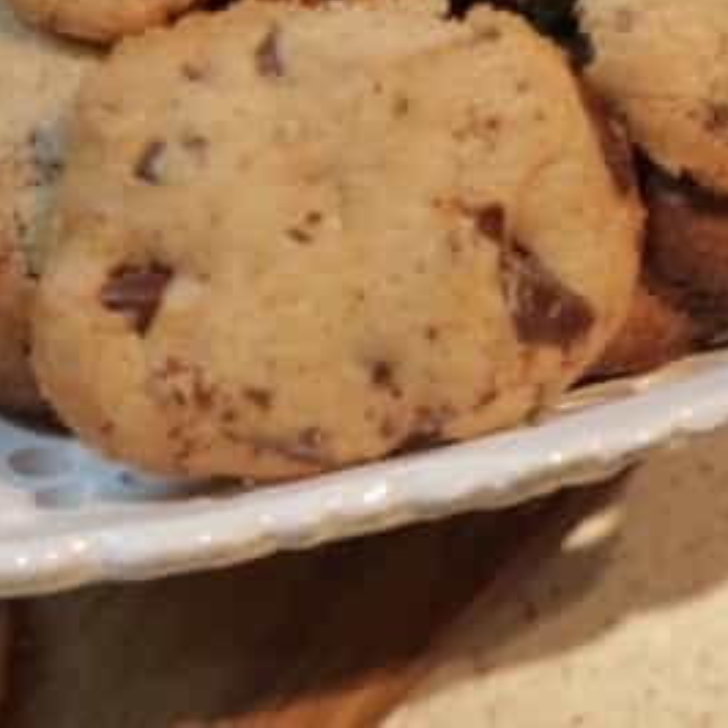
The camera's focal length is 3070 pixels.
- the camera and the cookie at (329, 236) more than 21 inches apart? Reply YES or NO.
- NO
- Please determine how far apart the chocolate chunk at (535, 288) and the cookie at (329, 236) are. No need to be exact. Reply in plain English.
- The chocolate chunk at (535, 288) and the cookie at (329, 236) sit about 1 inch from each other.
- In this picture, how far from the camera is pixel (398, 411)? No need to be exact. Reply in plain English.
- The estimated depth of pixel (398, 411) from the camera is 13 inches.
